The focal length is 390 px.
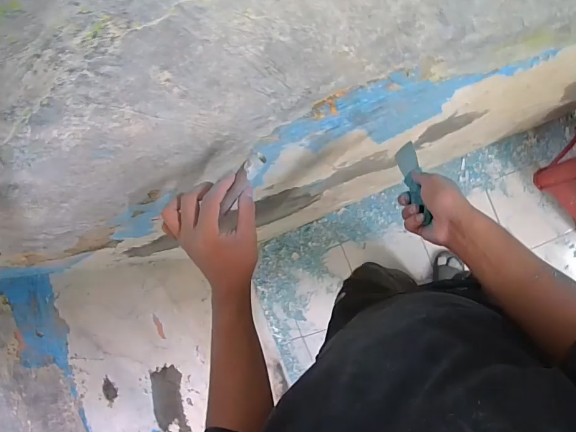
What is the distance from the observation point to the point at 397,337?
1.090 feet

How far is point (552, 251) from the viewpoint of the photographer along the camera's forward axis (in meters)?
1.23

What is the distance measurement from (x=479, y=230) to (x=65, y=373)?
33.09 inches

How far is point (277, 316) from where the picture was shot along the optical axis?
5.285 ft

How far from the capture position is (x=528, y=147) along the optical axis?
1.27 metres

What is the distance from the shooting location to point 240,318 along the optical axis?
451 mm

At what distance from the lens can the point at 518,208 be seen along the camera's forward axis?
4.138 ft

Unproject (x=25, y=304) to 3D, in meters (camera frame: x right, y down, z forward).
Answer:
(-0.581, 0.183, 0.679)

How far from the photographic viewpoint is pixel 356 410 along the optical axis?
0.836ft

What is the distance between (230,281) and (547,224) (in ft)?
4.32

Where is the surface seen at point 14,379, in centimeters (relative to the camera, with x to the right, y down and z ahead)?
(-56.5, 31.7, 57.8)

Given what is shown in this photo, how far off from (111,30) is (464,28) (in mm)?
368

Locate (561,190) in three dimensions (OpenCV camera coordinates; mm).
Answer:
(978, -100, 1128)

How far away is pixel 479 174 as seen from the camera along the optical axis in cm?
134.1

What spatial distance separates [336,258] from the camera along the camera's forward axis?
1.54 meters
